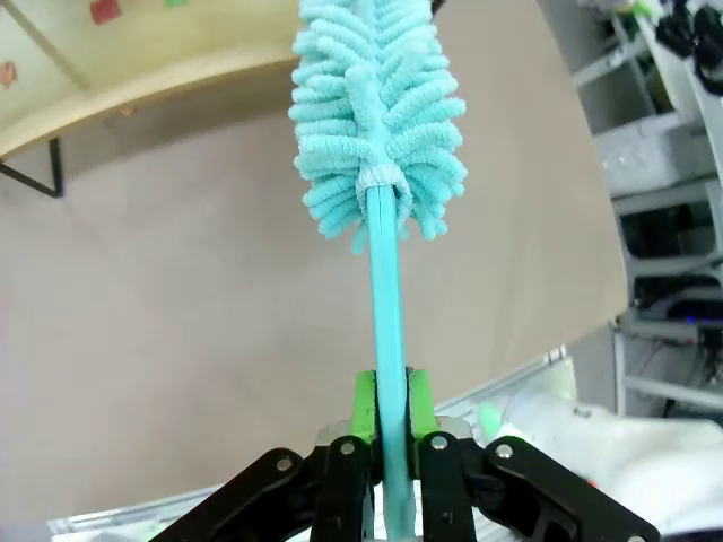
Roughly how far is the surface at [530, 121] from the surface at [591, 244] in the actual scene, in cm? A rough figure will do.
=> 22 cm
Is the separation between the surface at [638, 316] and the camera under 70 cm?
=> no
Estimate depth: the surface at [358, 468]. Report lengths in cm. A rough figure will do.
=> 9 cm
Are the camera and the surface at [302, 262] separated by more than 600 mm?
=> no
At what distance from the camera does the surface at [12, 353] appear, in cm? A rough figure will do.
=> 37 cm
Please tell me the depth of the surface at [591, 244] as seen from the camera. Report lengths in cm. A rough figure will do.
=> 60 cm
